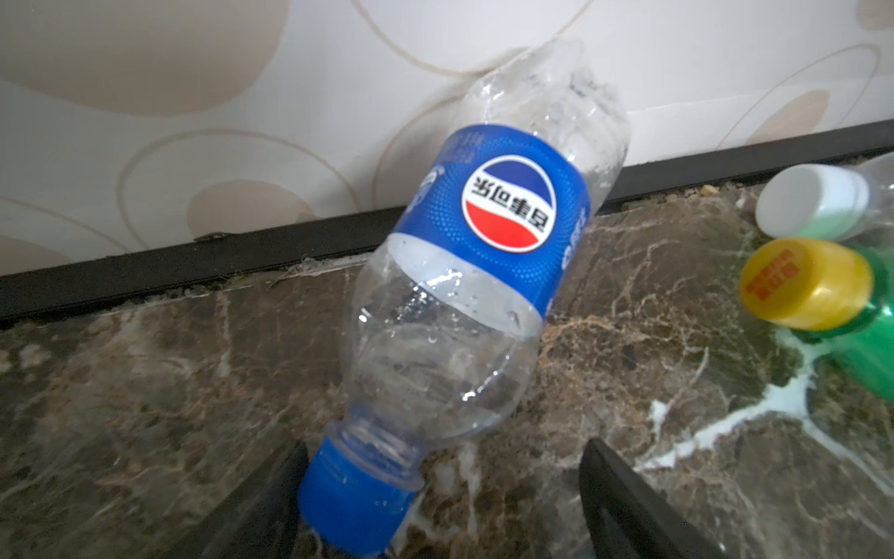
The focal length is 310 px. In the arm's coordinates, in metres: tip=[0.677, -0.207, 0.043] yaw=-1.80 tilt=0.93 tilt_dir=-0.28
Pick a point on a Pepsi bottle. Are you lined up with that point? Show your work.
Pepsi bottle: pixel (488, 213)
Where the gripper would land if lowered vertically: (437, 458)
Offset right in the picture: about 0.010 m
Offset up in the picture: about 0.057 m
Picture right, in the arm's axes = (cos(yaw), sin(yaw)) = (cos(-1.80), sin(-1.80)) = (-0.227, -0.974)
Picture up, in the arm's axes = (-sin(yaw), cos(yaw)) = (0.974, -0.227)
Move = offset right * picture right + offset up * picture up = 0.010 * (-0.227, -0.974) + 0.057 * (0.974, -0.227) = (0.053, -0.023) m
Target = tip + move = (0.677, -0.207) + (0.053, -0.023) = (0.730, -0.230) m
Distance to move = sqrt(0.053^2 + (-0.023)^2) = 0.058 m
Lined up (within 0.02 m)? 0.058 >= 0.02, so no
